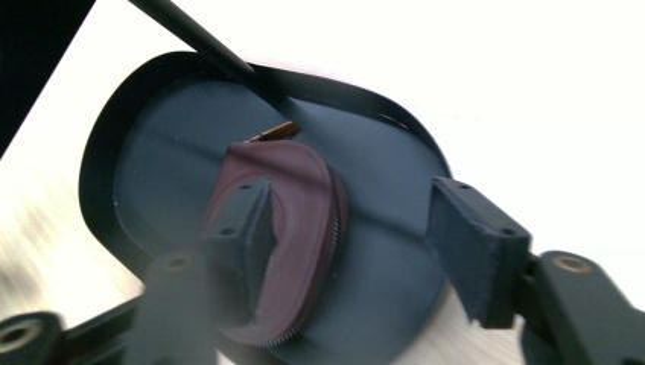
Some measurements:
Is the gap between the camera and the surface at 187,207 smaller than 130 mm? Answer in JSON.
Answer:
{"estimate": false}
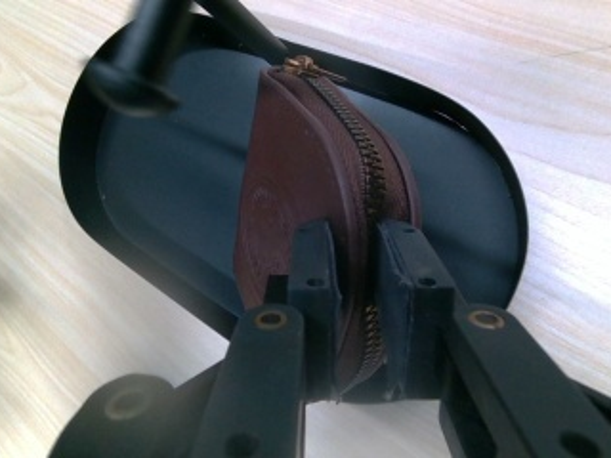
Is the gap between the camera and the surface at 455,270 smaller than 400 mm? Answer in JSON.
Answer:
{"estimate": true}
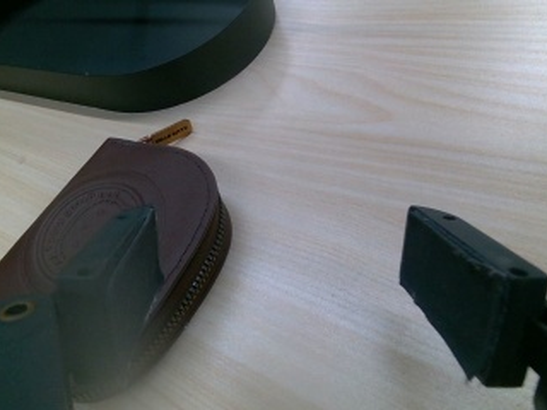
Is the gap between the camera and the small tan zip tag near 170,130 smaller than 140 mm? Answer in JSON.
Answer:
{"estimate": false}
